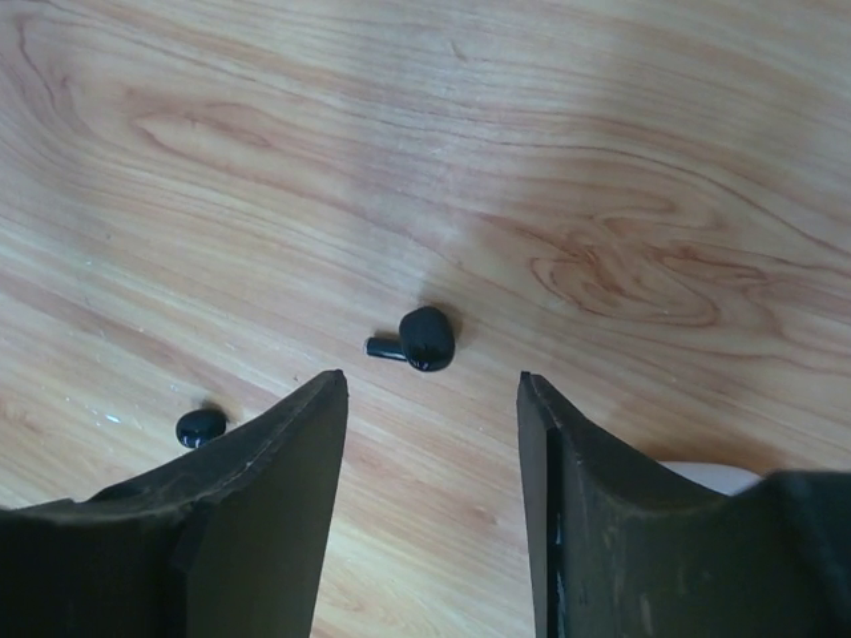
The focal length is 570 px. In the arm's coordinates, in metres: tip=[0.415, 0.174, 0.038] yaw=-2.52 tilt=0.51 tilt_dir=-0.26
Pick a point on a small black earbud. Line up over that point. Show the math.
Small black earbud: pixel (423, 344)
Where the gripper would land: (440, 361)
Gap right in the image ~ -0.005 m
Gap up in the image ~ 0.005 m
Image right, in the arm's axes = (cos(yaw), sin(yaw)) = (cos(-2.52), sin(-2.52)) = (-0.813, -0.582)
Image up, in the arm's axes = (-sin(yaw), cos(yaw)) = (0.582, -0.813)
Move = gap right * image right + gap up * image up = -0.005 * (-0.813, -0.582) + 0.005 * (0.582, -0.813) = (0.007, -0.001) m
Goal = tip + move = (0.415, 0.174) + (0.007, -0.001) = (0.422, 0.173) m
Length of the move = sqrt(0.007**2 + (-0.001)**2) = 0.007 m
Lined up before the move (within 0.02 m)? 0.007 < 0.02, so yes
